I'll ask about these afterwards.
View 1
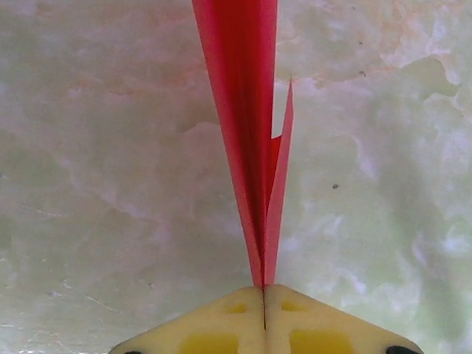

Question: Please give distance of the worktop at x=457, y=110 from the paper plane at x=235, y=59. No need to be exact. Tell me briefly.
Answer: I get 22cm.

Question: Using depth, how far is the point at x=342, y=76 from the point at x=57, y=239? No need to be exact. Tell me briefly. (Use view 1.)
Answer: Approximately 17cm.

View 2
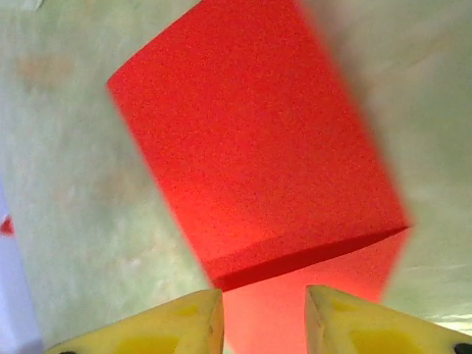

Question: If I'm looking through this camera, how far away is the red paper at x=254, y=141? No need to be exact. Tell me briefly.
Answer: Depth: 15cm.

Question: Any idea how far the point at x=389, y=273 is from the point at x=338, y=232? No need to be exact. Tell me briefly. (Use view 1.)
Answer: Around 4cm, point to point.

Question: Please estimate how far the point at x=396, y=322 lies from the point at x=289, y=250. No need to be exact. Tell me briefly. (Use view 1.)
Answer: Roughly 8cm in a straight line.

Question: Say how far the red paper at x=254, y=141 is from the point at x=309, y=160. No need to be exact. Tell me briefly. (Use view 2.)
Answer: Looks like 2cm.

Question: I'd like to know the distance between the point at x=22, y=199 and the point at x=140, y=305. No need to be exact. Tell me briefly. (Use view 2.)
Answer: It comes to 32cm.

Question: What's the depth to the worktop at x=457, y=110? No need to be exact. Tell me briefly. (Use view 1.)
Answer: Somewhere near 26cm.

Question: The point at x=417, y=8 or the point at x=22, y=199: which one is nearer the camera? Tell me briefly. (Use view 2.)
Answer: I'd say the point at x=417, y=8.

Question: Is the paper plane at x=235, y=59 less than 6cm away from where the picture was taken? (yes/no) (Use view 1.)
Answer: No

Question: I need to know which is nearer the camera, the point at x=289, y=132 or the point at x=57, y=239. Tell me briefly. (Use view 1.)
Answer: I'd say the point at x=57, y=239.

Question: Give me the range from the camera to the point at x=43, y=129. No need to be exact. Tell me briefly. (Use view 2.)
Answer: I'd say 41cm.

